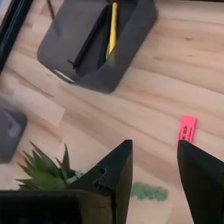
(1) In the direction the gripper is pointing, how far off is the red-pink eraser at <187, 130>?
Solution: 15.7 centimeters
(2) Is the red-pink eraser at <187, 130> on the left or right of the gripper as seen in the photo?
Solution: Right
